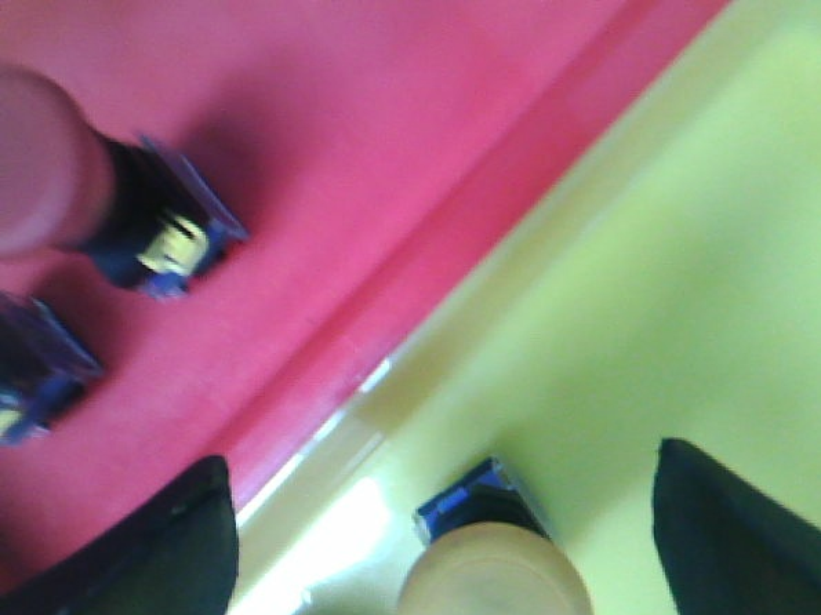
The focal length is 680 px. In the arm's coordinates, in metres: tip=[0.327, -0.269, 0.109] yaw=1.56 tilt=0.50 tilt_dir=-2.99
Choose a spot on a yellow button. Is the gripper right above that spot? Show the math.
Yellow button: at (491, 593)
Going straight down, the gripper lands at: (479, 458)
Gap right in the image: about 0.005 m
Gap up in the image: about -0.019 m
Image right, in the arm's axes = (cos(yaw), sin(yaw)) = (cos(1.56), sin(1.56)) = (0.011, 1.000)
Image up, in the arm's axes = (-sin(yaw), cos(yaw)) = (-1.000, 0.011)
Move = gap right * image right + gap up * image up = 0.005 * (0.011, 1.000) + (-0.019) * (-1.000, 0.011) = (0.019, 0.005) m
Target = tip + move = (0.327, -0.269) + (0.019, 0.005) = (0.346, -0.264) m
Distance to move = sqrt(0.019^2 + 0.005^2) = 0.01965 m
Lined up (within 0.02 m)? 0.01965 < 0.02, so yes
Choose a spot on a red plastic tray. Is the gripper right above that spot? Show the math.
Red plastic tray: at (378, 137)
Going straight down, the gripper lands at: (479, 458)
Gap right in the image: about -0.028 m
Gap up in the image: about 0.098 m
Image right, in the arm's axes = (cos(yaw), sin(yaw)) = (cos(1.56), sin(1.56)) = (0.011, 1.000)
Image up, in the arm's axes = (-sin(yaw), cos(yaw)) = (-1.000, 0.011)
Move = gap right * image right + gap up * image up = -0.028 * (0.011, 1.000) + 0.098 * (-1.000, 0.011) = (-0.098, -0.027) m
Target = tip + move = (0.327, -0.269) + (-0.098, -0.027) = (0.229, -0.296) m
Distance to move = sqrt((-0.098)^2 + (-0.027)^2) = 0.102 m
Lined up (within 0.02 m)? 0.102 >= 0.02, so no
